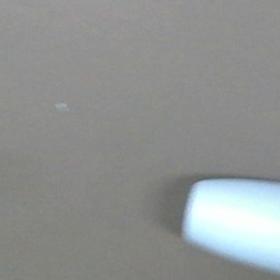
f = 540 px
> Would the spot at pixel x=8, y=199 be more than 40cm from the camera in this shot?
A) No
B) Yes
B) Yes
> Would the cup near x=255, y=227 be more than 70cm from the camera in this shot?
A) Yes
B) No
B) No
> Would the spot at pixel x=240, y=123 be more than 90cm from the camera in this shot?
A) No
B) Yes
A) No
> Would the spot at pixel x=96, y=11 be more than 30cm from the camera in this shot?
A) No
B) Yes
B) Yes
